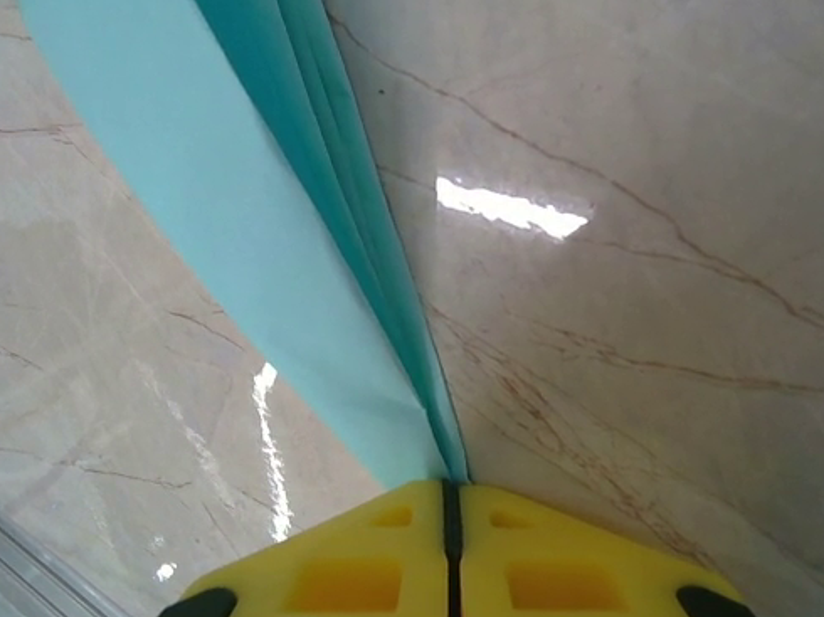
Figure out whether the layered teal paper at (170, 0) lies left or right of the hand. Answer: Left
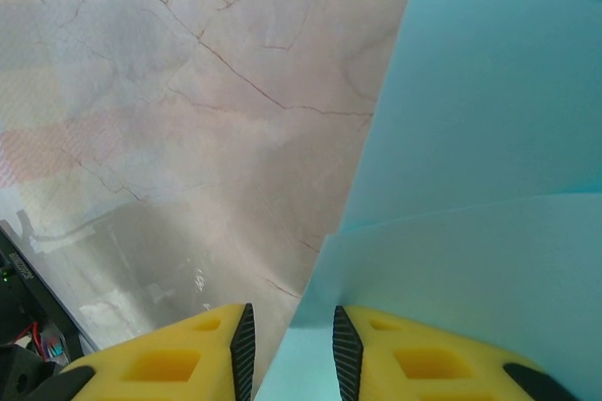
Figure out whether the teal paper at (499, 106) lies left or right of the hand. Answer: Right
